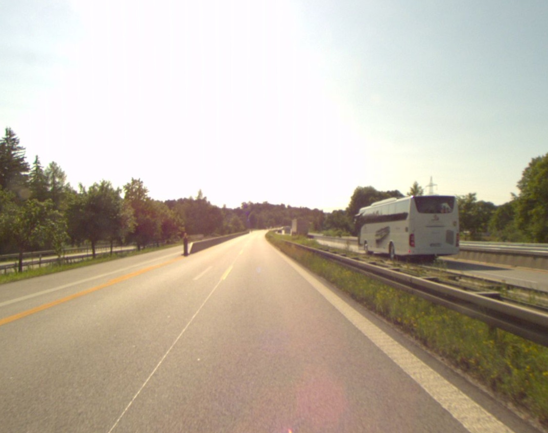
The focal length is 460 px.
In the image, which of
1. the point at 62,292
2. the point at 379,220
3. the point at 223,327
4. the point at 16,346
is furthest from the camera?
the point at 379,220

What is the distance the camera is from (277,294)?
1188 cm

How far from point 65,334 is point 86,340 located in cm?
74

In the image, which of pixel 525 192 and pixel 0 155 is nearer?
pixel 0 155

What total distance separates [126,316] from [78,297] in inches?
138

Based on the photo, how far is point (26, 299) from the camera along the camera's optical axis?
1172 centimetres

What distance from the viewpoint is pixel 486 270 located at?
66.9 feet

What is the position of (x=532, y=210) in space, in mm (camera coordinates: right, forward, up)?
(38721, 72476, 758)

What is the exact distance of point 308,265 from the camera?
19.4 metres

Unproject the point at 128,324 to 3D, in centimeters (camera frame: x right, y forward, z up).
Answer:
(-269, 830, -199)

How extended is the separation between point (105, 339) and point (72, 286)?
8167 mm

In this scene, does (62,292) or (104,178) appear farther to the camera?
(104,178)

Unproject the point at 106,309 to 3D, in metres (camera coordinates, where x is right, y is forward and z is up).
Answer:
(-3.78, 10.12, -2.09)

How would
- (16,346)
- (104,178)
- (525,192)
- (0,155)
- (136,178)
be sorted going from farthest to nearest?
(525,192) > (0,155) > (136,178) > (104,178) > (16,346)

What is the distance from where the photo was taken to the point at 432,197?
70.9 ft

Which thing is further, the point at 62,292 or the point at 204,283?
the point at 204,283

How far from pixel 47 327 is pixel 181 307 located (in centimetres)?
289

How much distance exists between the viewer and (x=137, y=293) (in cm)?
1277

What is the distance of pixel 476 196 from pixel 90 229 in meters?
23.7

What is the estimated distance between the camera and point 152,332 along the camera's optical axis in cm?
769

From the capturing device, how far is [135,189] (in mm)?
49057

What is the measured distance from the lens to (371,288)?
10.8m

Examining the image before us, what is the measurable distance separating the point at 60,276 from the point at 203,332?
1271cm
